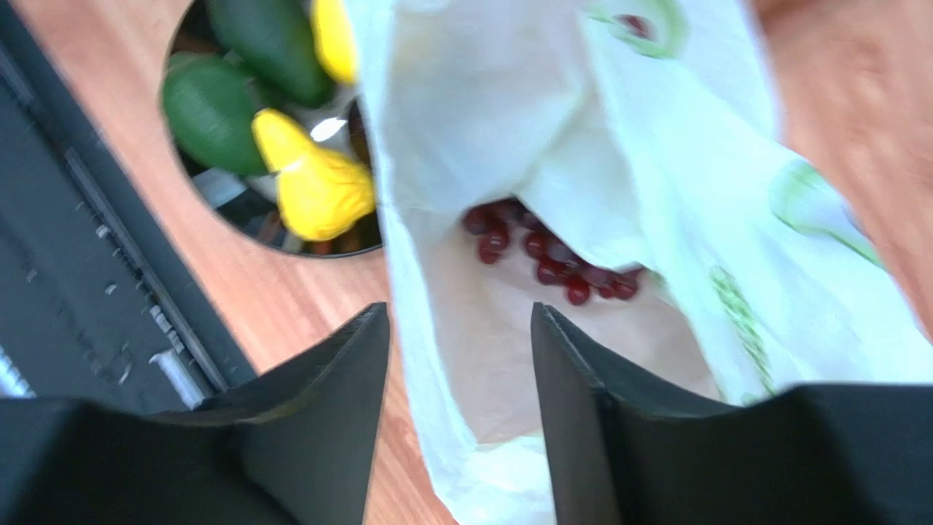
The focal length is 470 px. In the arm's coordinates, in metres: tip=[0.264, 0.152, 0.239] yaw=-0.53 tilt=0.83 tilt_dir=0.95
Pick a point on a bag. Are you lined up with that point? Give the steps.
Bag: pixel (555, 103)
Spot straight below the gripper: (437, 266)
Gap right in the image ≈ 0.063 m
Gap up in the image ≈ 0.097 m
Image right, in the arm's axes = (cos(yaw), sin(yaw)) = (cos(-0.53), sin(-0.53)) = (0.863, -0.506)
Image up, in the arm's axes = (-sin(yaw), cos(yaw)) = (0.506, 0.863)
Move = gap right × image right + gap up × image up = 0.063 × (0.863, -0.506) + 0.097 × (0.506, 0.863) = (0.103, 0.052) m
Goal = tip + move = (0.264, 0.152) + (0.103, 0.052) = (0.367, 0.204) m
Distance to move = √(0.103² + 0.052²) = 0.115 m
Lined up (within 0.02 m)? 0.115 ≥ 0.02, so no
